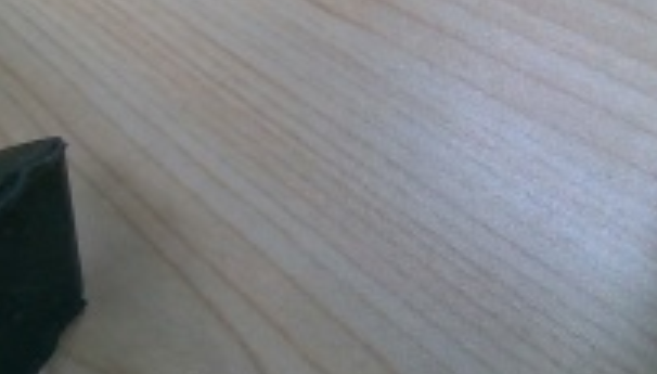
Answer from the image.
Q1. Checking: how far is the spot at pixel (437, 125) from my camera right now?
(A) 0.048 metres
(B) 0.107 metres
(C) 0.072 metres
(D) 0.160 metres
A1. (B) 0.107 metres

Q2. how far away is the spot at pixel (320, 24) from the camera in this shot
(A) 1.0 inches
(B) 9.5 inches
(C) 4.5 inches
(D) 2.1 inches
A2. (C) 4.5 inches

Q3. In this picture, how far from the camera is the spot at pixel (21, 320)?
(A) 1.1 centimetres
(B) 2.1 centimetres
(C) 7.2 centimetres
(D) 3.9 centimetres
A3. (C) 7.2 centimetres

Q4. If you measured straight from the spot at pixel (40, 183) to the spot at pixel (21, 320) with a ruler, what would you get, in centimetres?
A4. 1.4 centimetres

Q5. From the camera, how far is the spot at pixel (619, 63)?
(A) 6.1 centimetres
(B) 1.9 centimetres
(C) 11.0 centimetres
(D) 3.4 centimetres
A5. (C) 11.0 centimetres

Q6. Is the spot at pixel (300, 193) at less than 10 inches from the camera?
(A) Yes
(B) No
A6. (A) Yes

